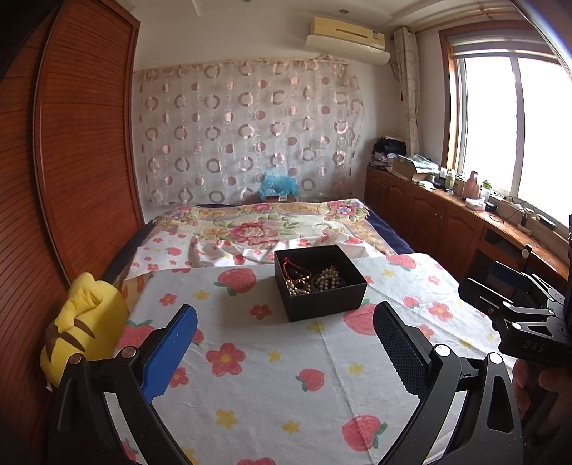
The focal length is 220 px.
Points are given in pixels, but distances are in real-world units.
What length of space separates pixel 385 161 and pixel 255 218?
1498 millimetres

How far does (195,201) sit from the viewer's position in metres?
2.071

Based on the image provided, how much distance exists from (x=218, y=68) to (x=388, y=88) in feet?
5.812

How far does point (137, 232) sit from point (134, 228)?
0.112ft

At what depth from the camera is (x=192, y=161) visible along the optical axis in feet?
6.164

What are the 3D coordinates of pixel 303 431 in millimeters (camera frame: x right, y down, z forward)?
(20, 208, 177)

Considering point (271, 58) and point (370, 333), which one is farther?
point (271, 58)

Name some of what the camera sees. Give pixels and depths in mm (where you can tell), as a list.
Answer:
- yellow plush toy (84, 322)
- bed (268, 229): 1242 mm
- black box (320, 283): 383 mm

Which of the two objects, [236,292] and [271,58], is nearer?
[236,292]

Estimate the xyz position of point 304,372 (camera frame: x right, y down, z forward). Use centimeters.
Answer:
(2.4, 16.7, 24.9)

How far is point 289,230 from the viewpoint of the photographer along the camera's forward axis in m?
1.242

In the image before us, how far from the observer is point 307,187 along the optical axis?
86.59 inches

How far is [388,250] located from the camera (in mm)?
1048

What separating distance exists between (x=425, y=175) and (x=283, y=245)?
4.598 ft

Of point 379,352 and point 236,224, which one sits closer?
point 379,352

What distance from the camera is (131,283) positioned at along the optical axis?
0.528 m

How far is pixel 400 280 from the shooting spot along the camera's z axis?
16.38 inches

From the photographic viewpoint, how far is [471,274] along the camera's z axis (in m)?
1.078
